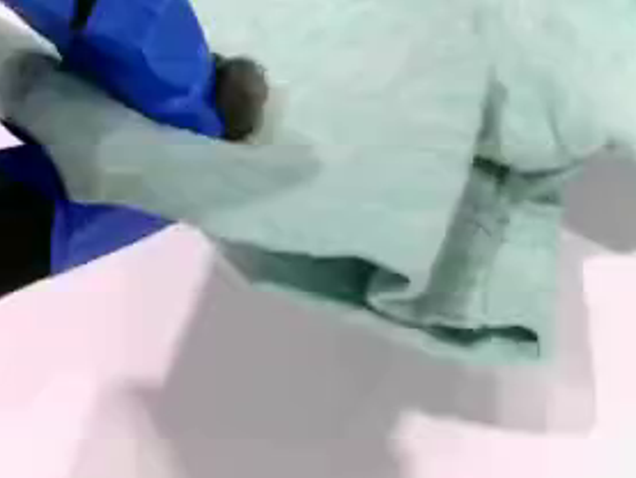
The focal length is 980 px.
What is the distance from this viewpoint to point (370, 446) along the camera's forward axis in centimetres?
14.3

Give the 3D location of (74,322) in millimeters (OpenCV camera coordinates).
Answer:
(-44, 17, 179)

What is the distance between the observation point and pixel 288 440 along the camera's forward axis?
0.151 m

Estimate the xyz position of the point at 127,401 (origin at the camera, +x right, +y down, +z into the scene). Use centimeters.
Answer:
(-3.3, 3.0, 17.0)

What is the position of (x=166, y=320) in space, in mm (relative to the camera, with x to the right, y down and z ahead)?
(-26, 15, 166)

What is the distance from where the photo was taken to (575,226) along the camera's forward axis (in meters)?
0.125

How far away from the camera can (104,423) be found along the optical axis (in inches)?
6.79

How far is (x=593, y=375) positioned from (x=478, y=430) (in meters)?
0.018

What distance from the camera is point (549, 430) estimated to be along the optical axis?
5.04 inches

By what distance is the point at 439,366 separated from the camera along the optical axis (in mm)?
137

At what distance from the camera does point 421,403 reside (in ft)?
0.454

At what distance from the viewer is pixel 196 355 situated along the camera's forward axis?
0.532 ft

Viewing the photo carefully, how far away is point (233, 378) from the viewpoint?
0.517ft
